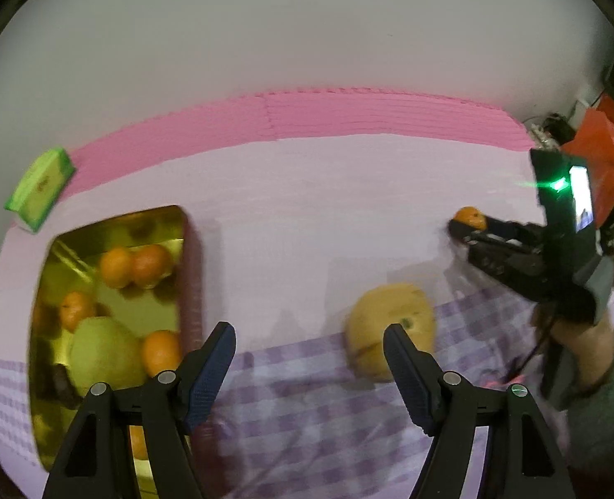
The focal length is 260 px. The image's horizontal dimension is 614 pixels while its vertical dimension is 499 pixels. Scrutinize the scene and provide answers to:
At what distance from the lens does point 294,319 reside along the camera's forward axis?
0.194 meters

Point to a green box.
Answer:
[41,190]

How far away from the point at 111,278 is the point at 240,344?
0.130 meters

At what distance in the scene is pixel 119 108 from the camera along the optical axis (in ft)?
0.981

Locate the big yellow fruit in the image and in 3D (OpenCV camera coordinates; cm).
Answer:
[383,309], at (4.9, 3.9, 15.6)

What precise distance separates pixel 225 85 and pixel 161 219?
0.289 metres

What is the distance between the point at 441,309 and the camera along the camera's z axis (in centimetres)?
20.2

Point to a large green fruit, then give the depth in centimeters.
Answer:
[105,358], 11.2 centimeters

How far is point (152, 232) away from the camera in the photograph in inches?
8.06

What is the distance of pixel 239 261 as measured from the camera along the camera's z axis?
0.217 meters

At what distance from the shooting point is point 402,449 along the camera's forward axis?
14.0 centimetres

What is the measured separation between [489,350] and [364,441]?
0.142 m

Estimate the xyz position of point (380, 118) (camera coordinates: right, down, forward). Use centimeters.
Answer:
(11.6, -20.8, 35.3)

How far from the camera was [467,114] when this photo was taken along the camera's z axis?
40.6 cm

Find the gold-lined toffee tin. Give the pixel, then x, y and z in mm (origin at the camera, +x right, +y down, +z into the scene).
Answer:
[188, 277], at (-83, 19, 163)

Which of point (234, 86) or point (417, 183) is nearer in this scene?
point (417, 183)

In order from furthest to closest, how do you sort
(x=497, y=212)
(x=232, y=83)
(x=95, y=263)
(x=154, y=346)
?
1. (x=232, y=83)
2. (x=497, y=212)
3. (x=95, y=263)
4. (x=154, y=346)

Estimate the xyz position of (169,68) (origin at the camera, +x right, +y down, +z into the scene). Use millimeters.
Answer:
(-216, -288, 284)

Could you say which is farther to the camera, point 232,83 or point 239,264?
point 232,83

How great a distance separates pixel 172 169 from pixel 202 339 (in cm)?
22.0

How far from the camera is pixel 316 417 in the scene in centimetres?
15.5
